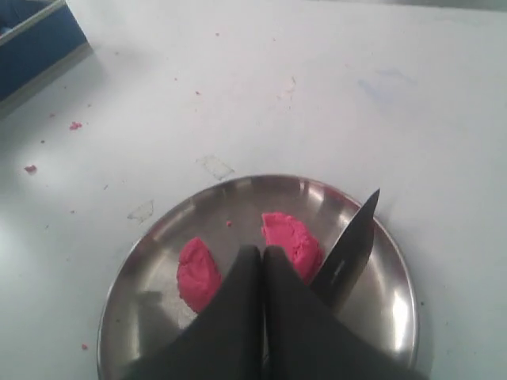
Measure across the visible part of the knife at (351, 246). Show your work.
Physical size ≈ 3.1 cm
Edges: (337, 238), (369, 257)
Size in the image = sqrt((369 - 337)^2 + (257 - 238)^2) = 37 px
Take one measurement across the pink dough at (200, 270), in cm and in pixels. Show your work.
Physical size ≈ 3.8 cm
Edges: (179, 292), (212, 259)
Size in the image = sqrt((212 - 179)^2 + (292 - 259)^2) = 47 px
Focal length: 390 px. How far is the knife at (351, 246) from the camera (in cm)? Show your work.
Depth = focal length * physical size / size in the image = 390 * 3.1 / 37 = 32.7 cm
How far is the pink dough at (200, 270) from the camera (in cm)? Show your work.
Depth = focal length * physical size / size in the image = 390 * 3.8 / 47 = 31.5 cm
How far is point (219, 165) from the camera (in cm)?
44.4
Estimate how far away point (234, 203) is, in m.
0.383
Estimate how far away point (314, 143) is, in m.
0.439
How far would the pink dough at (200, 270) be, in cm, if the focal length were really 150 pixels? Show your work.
Depth = focal length * physical size / size in the image = 150 * 3.8 / 47 = 12.1 cm
